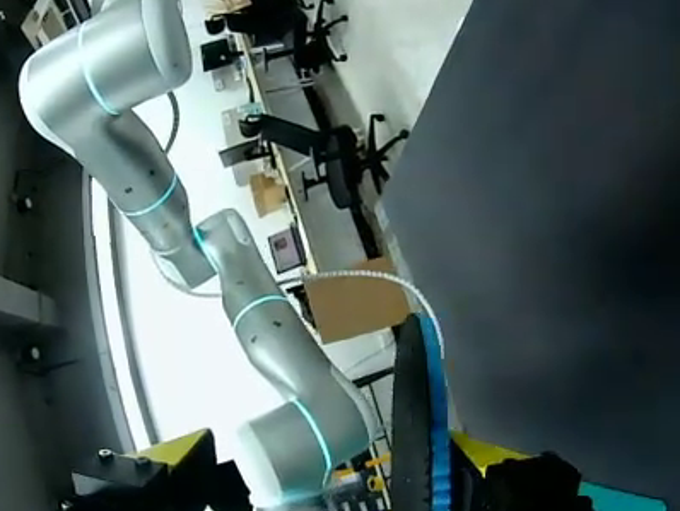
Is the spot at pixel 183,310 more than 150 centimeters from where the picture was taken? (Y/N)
Y
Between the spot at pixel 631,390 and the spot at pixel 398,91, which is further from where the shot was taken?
The spot at pixel 398,91 is the farther one.
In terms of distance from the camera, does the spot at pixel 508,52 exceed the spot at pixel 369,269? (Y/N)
N
